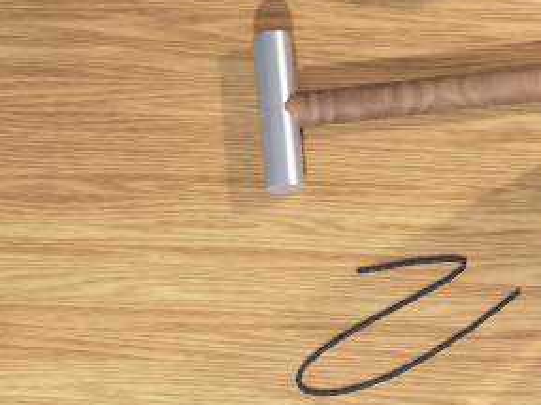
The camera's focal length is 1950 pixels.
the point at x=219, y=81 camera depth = 1.37 m.
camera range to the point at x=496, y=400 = 1.30 m.
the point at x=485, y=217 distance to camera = 1.33 m.
